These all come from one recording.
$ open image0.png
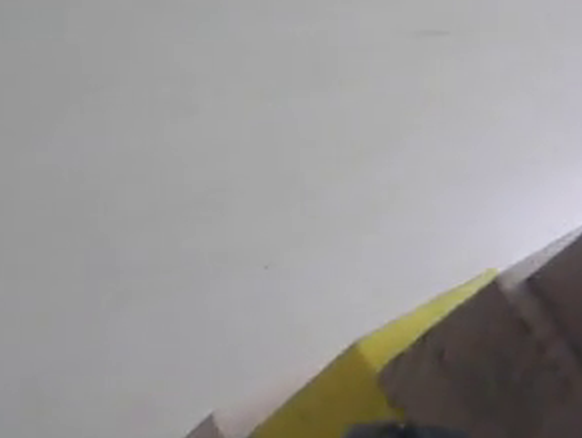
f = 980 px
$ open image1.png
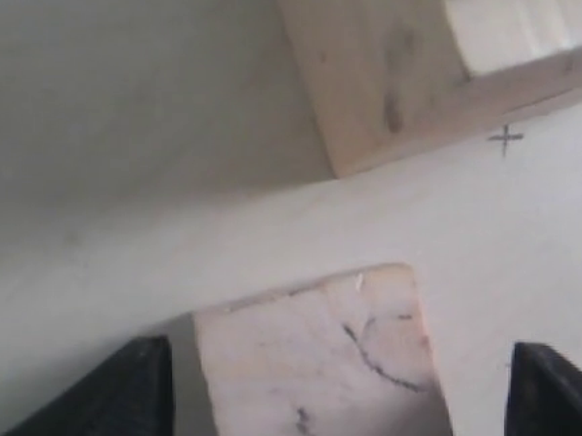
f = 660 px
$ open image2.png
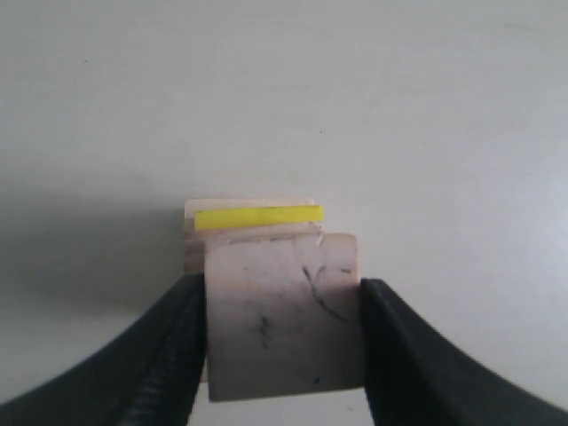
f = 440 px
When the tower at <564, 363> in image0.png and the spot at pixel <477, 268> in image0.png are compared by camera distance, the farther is the spot at pixel <477, 268> in image0.png.
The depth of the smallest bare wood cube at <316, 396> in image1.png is eleven centimetres.
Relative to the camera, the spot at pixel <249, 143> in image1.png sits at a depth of sixteen centimetres.
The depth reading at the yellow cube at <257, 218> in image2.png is twenty centimetres.
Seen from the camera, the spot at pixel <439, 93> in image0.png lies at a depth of fifty-four centimetres.
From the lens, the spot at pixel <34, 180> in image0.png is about thirty-nine centimetres away.
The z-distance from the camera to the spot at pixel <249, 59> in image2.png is thirty-five centimetres.
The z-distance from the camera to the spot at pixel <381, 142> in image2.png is thirty-six centimetres.
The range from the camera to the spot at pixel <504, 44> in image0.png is sixty centimetres.
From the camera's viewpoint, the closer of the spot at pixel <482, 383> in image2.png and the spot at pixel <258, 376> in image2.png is the spot at pixel <482, 383> in image2.png.
